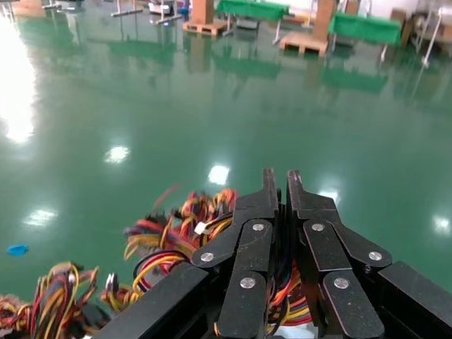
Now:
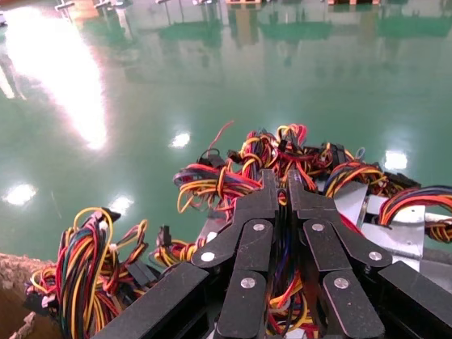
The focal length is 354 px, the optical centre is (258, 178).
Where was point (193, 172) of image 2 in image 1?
[141, 228]
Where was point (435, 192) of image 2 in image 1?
hidden
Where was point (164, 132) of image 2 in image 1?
[101, 148]
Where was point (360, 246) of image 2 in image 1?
on the gripper
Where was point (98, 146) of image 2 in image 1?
[28, 157]
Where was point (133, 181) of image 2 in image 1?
[61, 198]
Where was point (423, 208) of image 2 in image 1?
hidden
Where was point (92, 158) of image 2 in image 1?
[20, 171]
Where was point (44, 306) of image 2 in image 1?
out of view
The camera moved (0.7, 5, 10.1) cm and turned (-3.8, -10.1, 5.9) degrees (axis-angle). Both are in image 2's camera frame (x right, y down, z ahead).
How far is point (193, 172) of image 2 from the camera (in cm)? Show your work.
Same point in image 1: (141, 228)
Lens distortion: small
Corrected for the turn = (141, 228) rotated by (3.8, 10.1, -5.9) degrees = (212, 211)
Disparity in y = 211 - 172 = 39 px
Pixels from centre = 211 - 178 = 33 px
Depth = (focal length × move down - pixels from centre × move ahead) / disparity = (354 × 5 - 33 × 10.1) / 39 = (1770 - 333.3) / 39 = 1436.7 / 39 = 36.8 cm
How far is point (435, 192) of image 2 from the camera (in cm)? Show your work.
Same point in image 1: hidden, so can't triangulate
Depth by eye ≈ 38.0 cm
